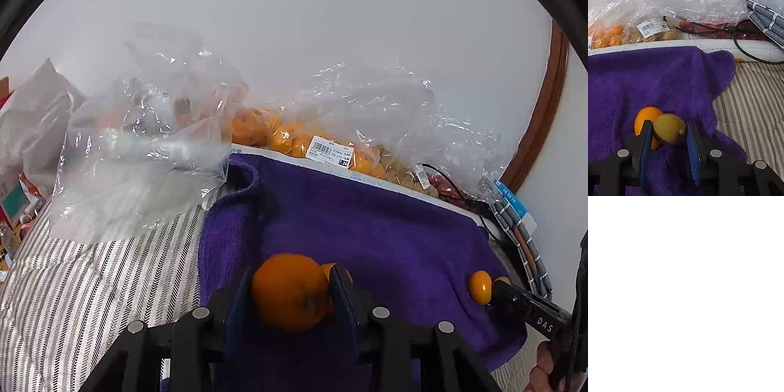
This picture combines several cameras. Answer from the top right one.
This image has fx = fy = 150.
Relative to the camera, the white ledge seen at [715, 43] sits at a depth of 0.212m.
Edge to edge, the yellow-green fruit seen at [669, 132] spans 0.023m.
The distance from the purple towel seen at [608, 92] to the yellow-green fruit seen at [669, 132] is 0.134m.
Checking the yellow-green fruit seen at [669, 132] against the purple towel seen at [608, 92], the one with less depth is the yellow-green fruit.
The distance between the lens and the striped bed cover seen at [776, 116] is 0.149m.
